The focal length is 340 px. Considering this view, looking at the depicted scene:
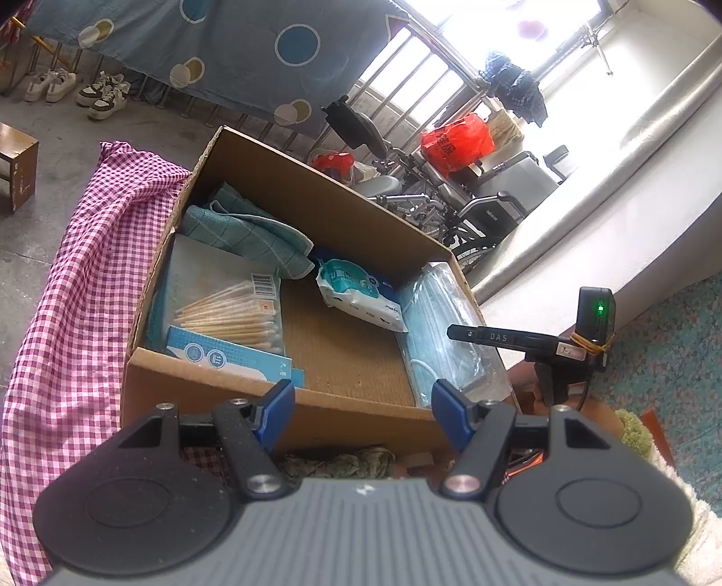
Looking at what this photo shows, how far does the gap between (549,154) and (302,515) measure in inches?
79.76

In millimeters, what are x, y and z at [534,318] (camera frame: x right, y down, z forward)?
(594, 43, 1062)

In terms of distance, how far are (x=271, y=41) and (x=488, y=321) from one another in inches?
60.30

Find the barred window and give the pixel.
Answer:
(451, 68)

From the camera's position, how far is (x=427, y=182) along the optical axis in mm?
1368

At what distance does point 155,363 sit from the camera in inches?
5.15

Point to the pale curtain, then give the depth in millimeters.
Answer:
(632, 149), 788 millimeters

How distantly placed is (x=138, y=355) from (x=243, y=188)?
27.9cm

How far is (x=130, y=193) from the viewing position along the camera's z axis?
0.27 m

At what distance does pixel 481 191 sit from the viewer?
1.64 metres

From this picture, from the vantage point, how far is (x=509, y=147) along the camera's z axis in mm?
1870

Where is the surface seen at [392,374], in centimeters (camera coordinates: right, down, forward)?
(3.8, 8.6, 41.4)

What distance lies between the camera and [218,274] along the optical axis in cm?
30.3

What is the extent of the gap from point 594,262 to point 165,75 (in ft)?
6.30

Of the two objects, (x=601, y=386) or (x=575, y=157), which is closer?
(x=601, y=386)

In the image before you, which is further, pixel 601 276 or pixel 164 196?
pixel 601 276

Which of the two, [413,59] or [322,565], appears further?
[413,59]

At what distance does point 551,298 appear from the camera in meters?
1.03

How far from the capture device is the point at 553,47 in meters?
1.50

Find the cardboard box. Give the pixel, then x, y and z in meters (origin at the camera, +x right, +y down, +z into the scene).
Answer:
(343, 212), at (-0.024, -0.118, 0.412)
